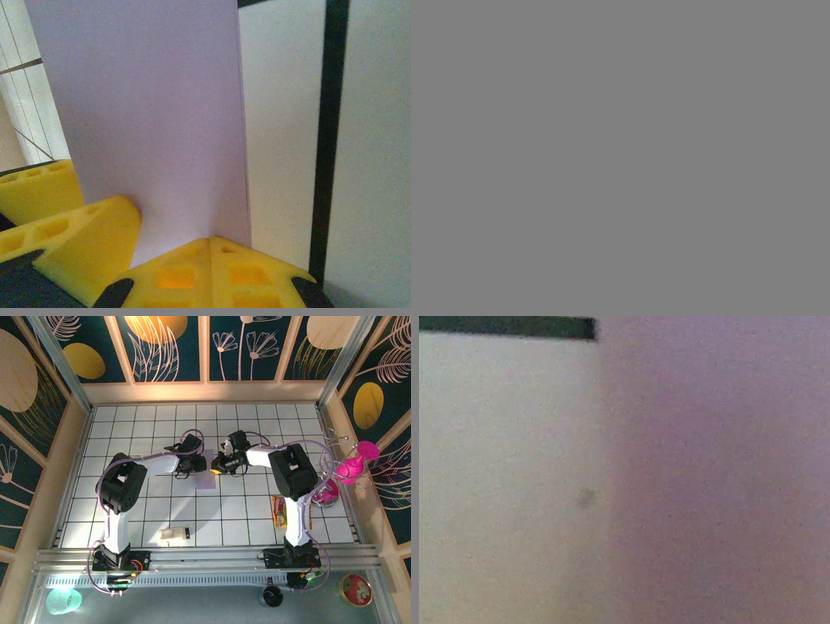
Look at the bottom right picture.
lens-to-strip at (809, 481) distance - 10.0 centimeters.
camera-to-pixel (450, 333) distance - 9.2 centimeters.
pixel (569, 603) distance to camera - 9.4 centimeters.
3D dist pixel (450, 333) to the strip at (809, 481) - 6.5 centimeters.
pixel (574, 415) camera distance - 9.5 centimeters.
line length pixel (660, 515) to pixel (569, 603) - 2.1 centimeters.
